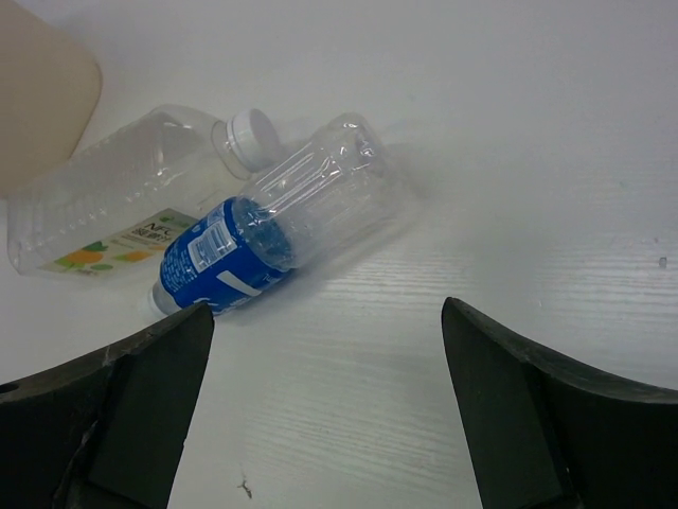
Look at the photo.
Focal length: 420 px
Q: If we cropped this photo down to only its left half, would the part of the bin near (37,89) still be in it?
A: yes
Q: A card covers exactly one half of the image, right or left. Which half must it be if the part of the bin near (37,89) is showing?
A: right
